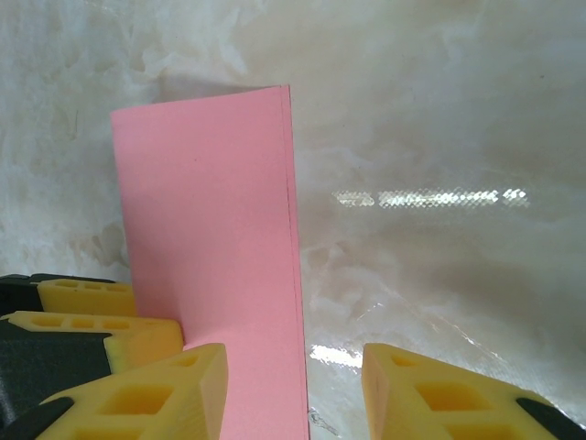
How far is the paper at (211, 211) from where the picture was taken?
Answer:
It's 6.0 in away.
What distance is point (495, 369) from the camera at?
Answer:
Estimated at 4.1 in.
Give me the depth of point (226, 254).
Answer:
Depth: 6.0 in.
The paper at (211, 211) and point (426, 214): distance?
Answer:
Around 3.4 in, point to point.
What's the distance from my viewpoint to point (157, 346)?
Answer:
5.7 in.
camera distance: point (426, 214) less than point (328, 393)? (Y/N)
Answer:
Y
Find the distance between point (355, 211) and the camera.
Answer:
Its depth is about 4.8 in.
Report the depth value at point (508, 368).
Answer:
Its depth is about 4.0 in.
